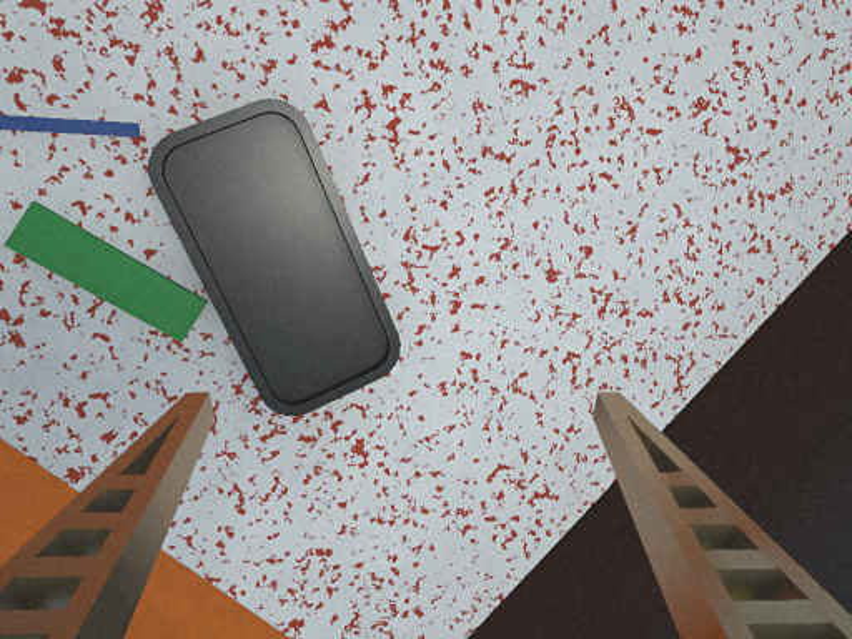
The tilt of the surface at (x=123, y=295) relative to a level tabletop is 0 degrees.
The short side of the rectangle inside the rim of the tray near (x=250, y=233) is 97 mm.
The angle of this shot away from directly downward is 19 degrees.
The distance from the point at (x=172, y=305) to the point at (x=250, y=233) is 76 mm.
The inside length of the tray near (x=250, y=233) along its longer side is 203 mm.
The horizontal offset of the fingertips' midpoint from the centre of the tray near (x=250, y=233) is 12 mm.
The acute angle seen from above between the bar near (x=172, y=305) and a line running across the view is 35 degrees.
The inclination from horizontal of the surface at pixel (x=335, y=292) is 0 degrees.
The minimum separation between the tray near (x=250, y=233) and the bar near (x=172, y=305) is 4 mm.
